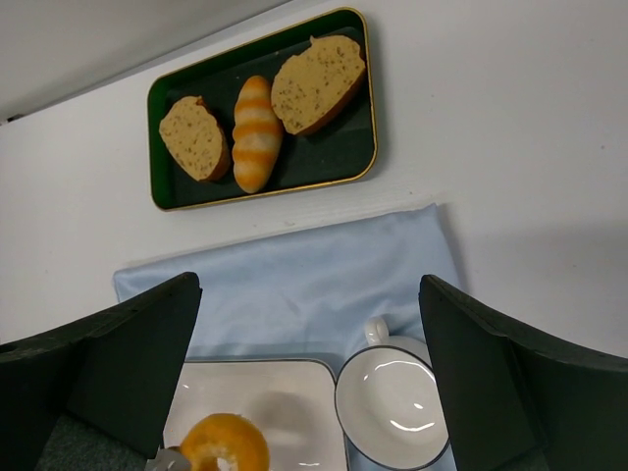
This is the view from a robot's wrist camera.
- What's the distance from my viewpoint to point [528, 155], in centimeters?
- 33.6 cm
- Estimate the distance between the camera and point [182, 116]. (in centimeters)
- 47.8 cm
- Point [226, 336] closer than 90 cm to the lens? Return a boolean.
- true
- What's the range from the camera to point [219, 37], in centimeters?
- 49.3 cm
- Where along the depth axis is point [65, 188], counting from the camera, in centimeters?
- 63.2 cm
